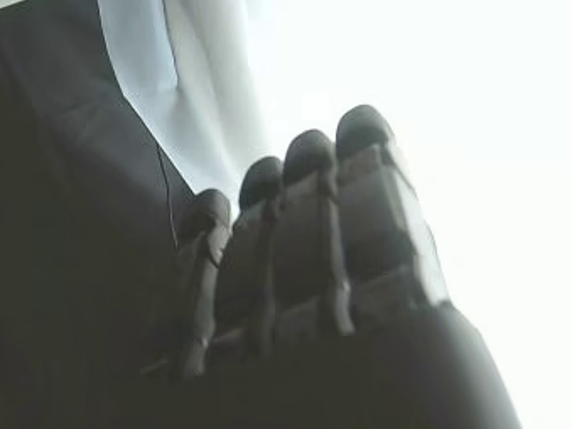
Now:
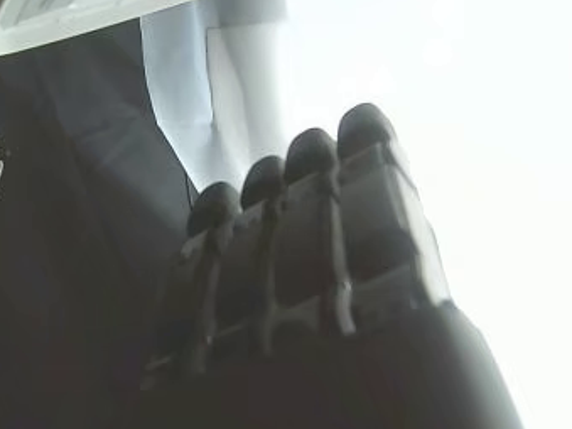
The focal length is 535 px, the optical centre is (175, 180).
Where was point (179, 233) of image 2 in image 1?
[162, 212]
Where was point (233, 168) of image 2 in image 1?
[207, 136]
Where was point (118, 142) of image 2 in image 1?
[92, 119]
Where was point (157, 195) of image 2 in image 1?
[135, 169]
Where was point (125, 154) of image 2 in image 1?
[100, 130]
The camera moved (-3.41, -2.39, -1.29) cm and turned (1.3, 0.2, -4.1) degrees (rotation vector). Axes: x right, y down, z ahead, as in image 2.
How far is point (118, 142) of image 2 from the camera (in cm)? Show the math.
Match in image 1: (92, 119)
Lens distortion: small
Corrected for the turn = (92, 119) rotated by (-1.3, -0.2, 4.1) degrees = (94, 125)
Shift in x = 94 − 118 = -24 px
Pixels from centre = 94 − 175 = -81 px
Depth = (focal length × move right − pixels from centre × move ahead) / shift = (535 × (-3.41) − (-81) × (-1.29)) / (-24) = (-1824.35 − 104.49) / (-24) = -1928.84 / (-24) = 80.4 cm
